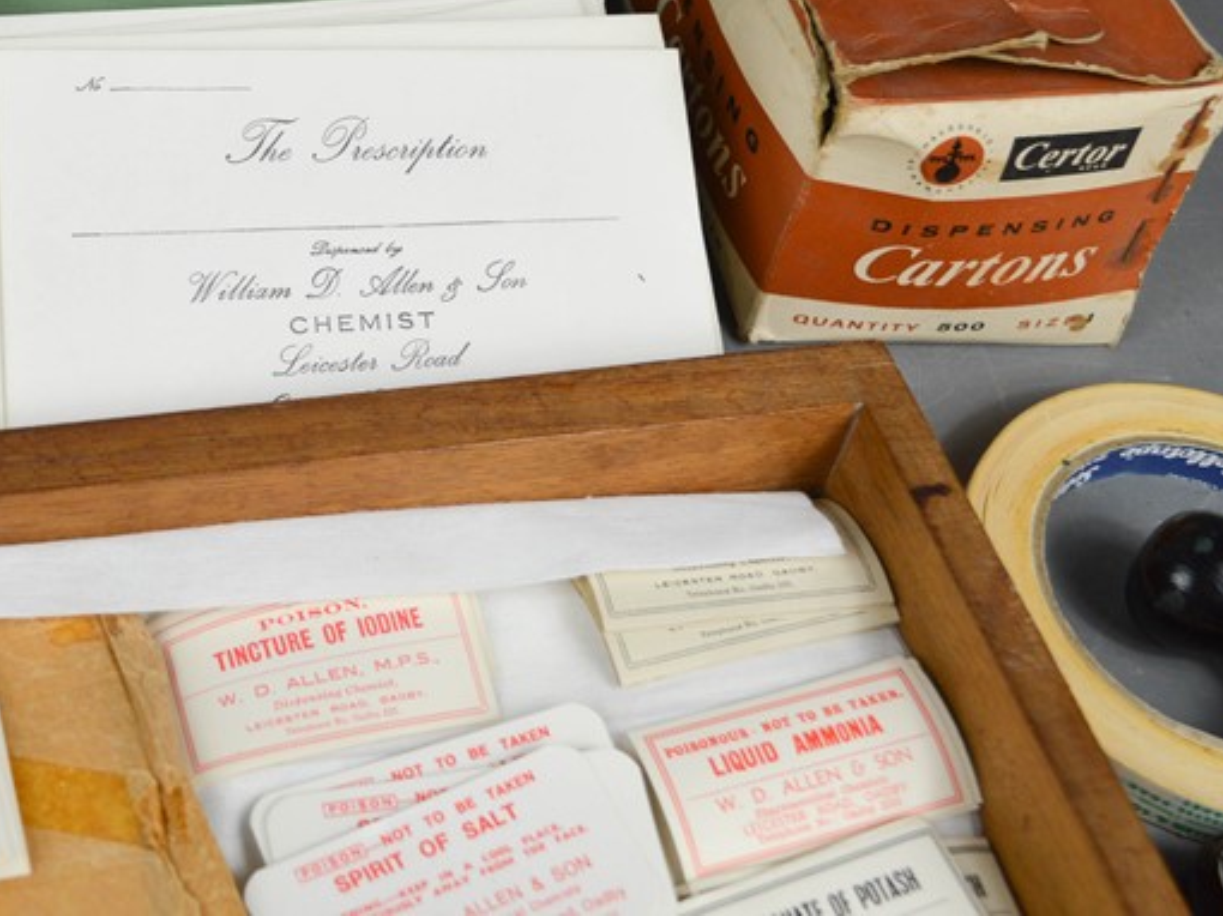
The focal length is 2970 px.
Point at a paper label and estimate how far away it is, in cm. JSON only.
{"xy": [411, 780], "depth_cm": 46.3}
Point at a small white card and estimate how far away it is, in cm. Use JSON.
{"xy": [312, 212], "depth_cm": 50.8}
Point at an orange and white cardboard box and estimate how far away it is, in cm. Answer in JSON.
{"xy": [878, 10], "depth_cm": 50.7}
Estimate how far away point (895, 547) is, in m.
0.479
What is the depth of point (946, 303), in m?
0.538
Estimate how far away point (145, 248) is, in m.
0.501
